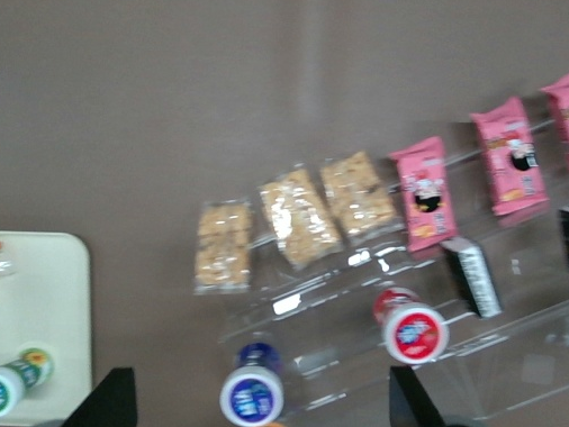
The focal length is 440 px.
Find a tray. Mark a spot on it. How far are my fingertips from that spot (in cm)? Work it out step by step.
Where the fingertips would meet: at (266, 370), depth ≈ 15.5 cm
Tray: at (25, 308), depth ≈ 57.4 cm
Ahead = object depth - fingertip depth = 57.4 - 15.5 = 41.9 cm
Right of the fingertips ≈ -34.9 cm
Down from the fingertips ≈ 6.2 cm
Total distance = √(ahead² + right² + down²) = √(41.9² + (-34.9)² + 6.2²) = 54.9 cm
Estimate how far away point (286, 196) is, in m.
0.528
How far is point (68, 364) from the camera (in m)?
0.580
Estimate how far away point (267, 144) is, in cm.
55.0
